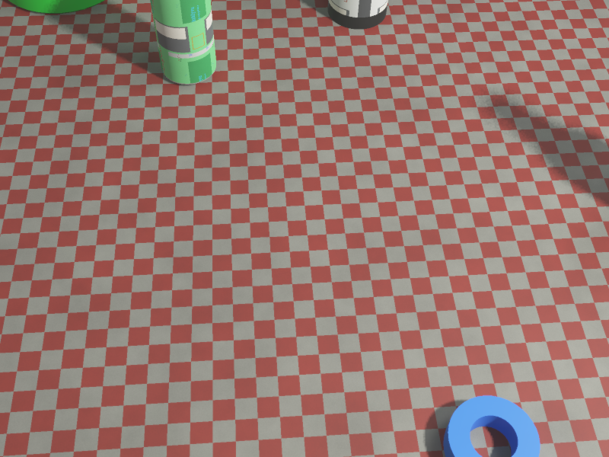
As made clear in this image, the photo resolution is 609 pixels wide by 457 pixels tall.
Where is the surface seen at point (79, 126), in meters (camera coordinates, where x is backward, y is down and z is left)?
(-0.701, -0.094, 0.206)

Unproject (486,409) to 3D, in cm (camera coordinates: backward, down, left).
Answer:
(-52.4, 12.3, -12.5)

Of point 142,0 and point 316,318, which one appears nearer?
point 316,318

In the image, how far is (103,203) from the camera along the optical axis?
648mm

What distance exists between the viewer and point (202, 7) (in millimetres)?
673

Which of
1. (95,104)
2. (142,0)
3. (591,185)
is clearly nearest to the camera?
(591,185)

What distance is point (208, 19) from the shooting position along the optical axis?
2.265ft

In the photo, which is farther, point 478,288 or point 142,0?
point 142,0

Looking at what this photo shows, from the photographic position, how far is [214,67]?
739 mm

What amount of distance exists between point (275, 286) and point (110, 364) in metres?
0.14

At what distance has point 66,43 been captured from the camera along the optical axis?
2.524ft

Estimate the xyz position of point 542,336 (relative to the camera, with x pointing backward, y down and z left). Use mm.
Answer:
(-581, 82, -180)

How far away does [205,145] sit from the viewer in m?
0.69

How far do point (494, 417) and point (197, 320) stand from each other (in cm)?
22.7

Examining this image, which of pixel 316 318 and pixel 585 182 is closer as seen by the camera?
pixel 316 318

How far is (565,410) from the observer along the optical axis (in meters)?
0.55

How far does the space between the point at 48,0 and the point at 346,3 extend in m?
0.30

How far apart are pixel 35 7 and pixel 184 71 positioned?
0.639 ft

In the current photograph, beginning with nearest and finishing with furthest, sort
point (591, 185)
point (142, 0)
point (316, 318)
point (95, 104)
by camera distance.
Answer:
point (316, 318), point (591, 185), point (95, 104), point (142, 0)

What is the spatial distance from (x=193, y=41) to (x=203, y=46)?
14mm

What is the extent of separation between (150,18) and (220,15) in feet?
0.24

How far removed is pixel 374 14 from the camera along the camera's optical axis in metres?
0.78

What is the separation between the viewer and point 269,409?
0.54 metres
